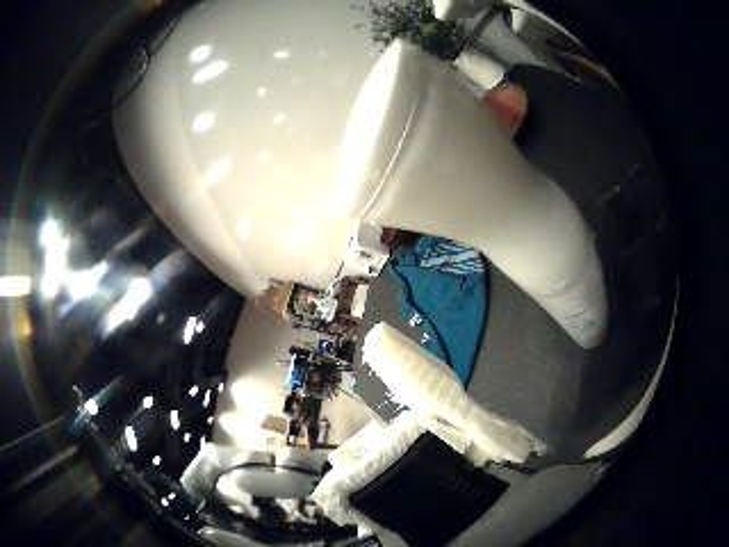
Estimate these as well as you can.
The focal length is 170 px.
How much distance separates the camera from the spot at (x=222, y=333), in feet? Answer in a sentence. The distance between the camera and the spot at (x=222, y=333) comes out to 14 feet.
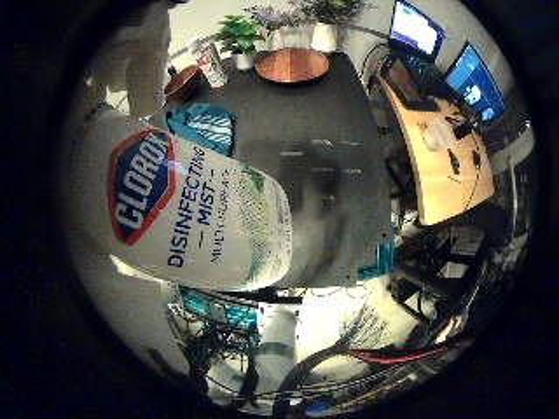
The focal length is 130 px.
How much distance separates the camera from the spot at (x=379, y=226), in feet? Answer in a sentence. The distance between the camera and the spot at (x=379, y=226) comes out to 1 foot.
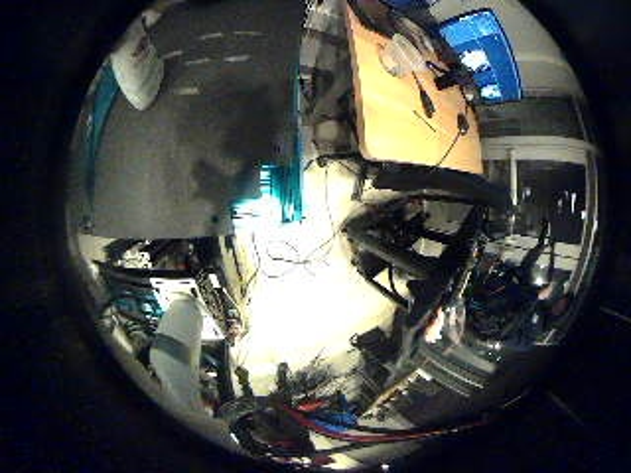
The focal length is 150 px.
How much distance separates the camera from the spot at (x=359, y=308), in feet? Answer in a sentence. The distance between the camera and the spot at (x=359, y=308) comes out to 4 feet.
